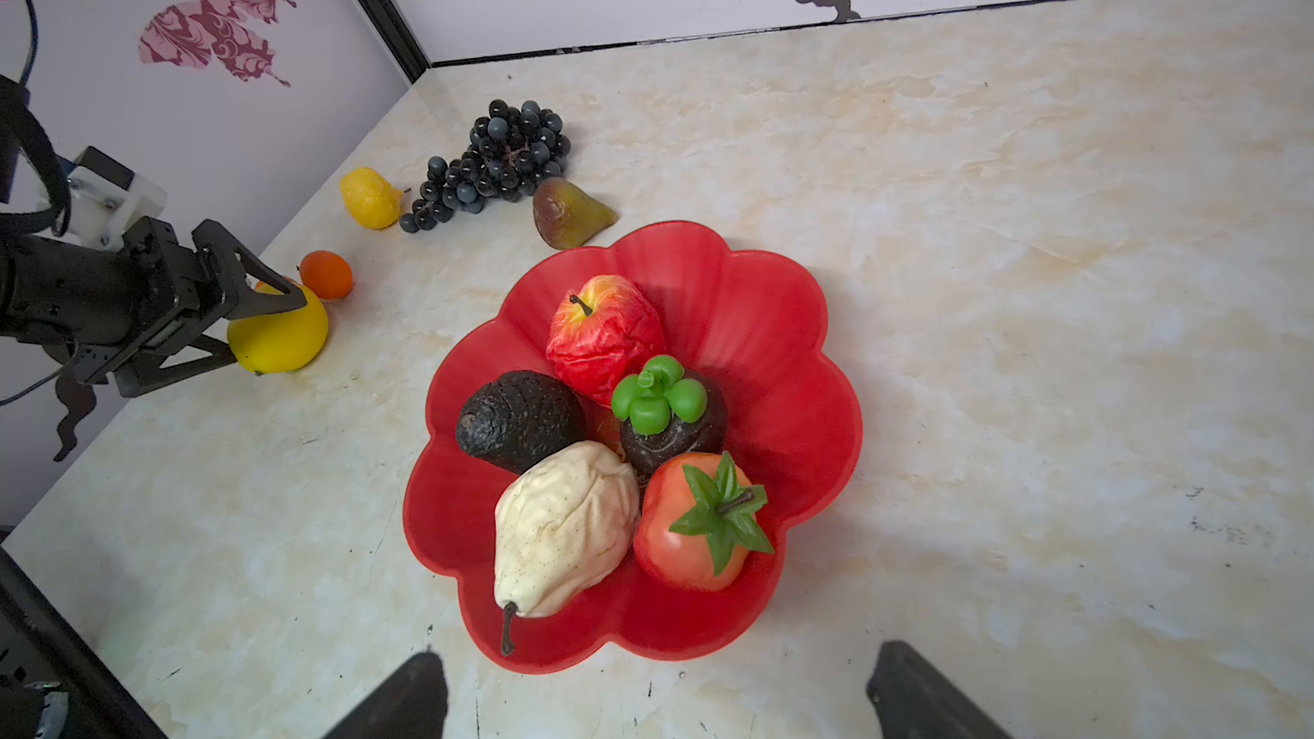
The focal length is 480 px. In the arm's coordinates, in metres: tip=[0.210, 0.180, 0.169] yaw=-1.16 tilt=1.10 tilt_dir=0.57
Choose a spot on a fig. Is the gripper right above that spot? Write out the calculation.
Fig: pixel (568, 212)
Where the gripper would land: (766, 727)
Error right in the picture: about -0.111 m
Error up in the picture: about 0.323 m
Picture right, in the arm's axes = (cos(yaw), sin(yaw)) = (cos(-1.16), sin(-1.16)) = (0.399, -0.917)
Picture up, in the arm's axes = (-sin(yaw), cos(yaw)) = (0.917, 0.399)
Move = error right * picture right + error up * picture up = -0.111 * (0.399, -0.917) + 0.323 * (0.917, 0.399) = (0.252, 0.231) m
Target = tip + move = (0.210, 0.180) + (0.252, 0.231) = (0.462, 0.411) m
Length of the move = sqrt(0.252^2 + 0.231^2) = 0.342 m
Lined up (within 0.02 m)? 0.342 >= 0.02, so no
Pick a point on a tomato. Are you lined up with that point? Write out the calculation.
Tomato: pixel (698, 525)
Where the gripper would land: (766, 727)
Error right in the picture: about -0.010 m
Error up in the picture: about 0.061 m
Picture right, in the arm's axes = (cos(yaw), sin(yaw)) = (cos(-1.16), sin(-1.16)) = (0.399, -0.917)
Picture up, in the arm's axes = (-sin(yaw), cos(yaw)) = (0.917, 0.399)
Move = error right * picture right + error up * picture up = -0.010 * (0.399, -0.917) + 0.061 * (0.917, 0.399) = (0.052, 0.034) m
Target = tip + move = (0.210, 0.180) + (0.052, 0.034) = (0.262, 0.214) m
Length of the move = sqrt(0.052^2 + 0.034^2) = 0.062 m
Lined up (within 0.02 m)? 0.062 >= 0.02, so no
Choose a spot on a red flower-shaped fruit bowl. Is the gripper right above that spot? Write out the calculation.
Red flower-shaped fruit bowl: pixel (772, 343)
Where the gripper would land: (766, 727)
Error right in the picture: about 0.029 m
Error up in the picture: about 0.174 m
Picture right, in the arm's axes = (cos(yaw), sin(yaw)) = (cos(-1.16), sin(-1.16)) = (0.399, -0.917)
Picture up, in the arm's axes = (-sin(yaw), cos(yaw)) = (0.917, 0.399)
Move = error right * picture right + error up * picture up = 0.029 * (0.399, -0.917) + 0.174 * (0.917, 0.399) = (0.171, 0.043) m
Target = tip + move = (0.210, 0.180) + (0.171, 0.043) = (0.381, 0.223) m
Length of the move = sqrt(0.171^2 + 0.043^2) = 0.176 m
Lined up (within 0.02 m)? 0.176 >= 0.02, so no
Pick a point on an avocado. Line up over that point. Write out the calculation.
Avocado: pixel (521, 420)
Where the gripper would land: (766, 727)
Error right in the picture: about -0.105 m
Error up in the picture: about 0.127 m
Picture right, in the arm's axes = (cos(yaw), sin(yaw)) = (cos(-1.16), sin(-1.16)) = (0.399, -0.917)
Picture up, in the arm's axes = (-sin(yaw), cos(yaw)) = (0.917, 0.399)
Move = error right * picture right + error up * picture up = -0.105 * (0.399, -0.917) + 0.127 * (0.917, 0.399) = (0.075, 0.147) m
Target = tip + move = (0.210, 0.180) + (0.075, 0.147) = (0.285, 0.327) m
Length of the move = sqrt(0.075^2 + 0.147^2) = 0.165 m
Lined up before moving (within 0.02 m)? 0.165 >= 0.02, so no
